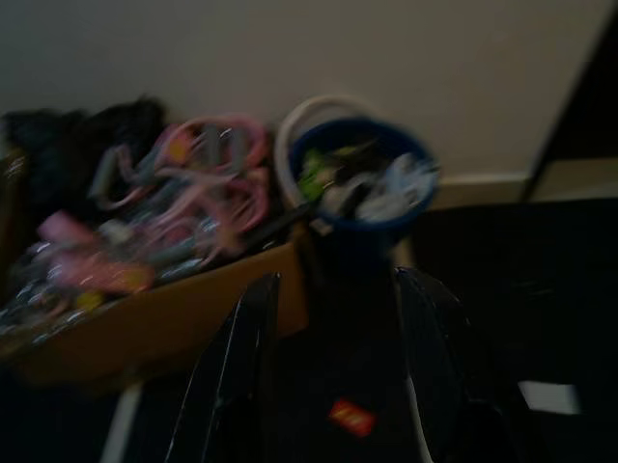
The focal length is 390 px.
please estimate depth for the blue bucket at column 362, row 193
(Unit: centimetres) About 77.8 centimetres from the camera.
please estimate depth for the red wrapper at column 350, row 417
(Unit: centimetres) About 77.3 centimetres from the camera.
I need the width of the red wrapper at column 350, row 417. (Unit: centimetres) About 4.9 centimetres, judging by the image.
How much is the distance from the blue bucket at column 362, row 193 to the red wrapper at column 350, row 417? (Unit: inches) I get 17.5 inches.
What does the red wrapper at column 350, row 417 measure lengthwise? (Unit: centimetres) around 8.4 centimetres
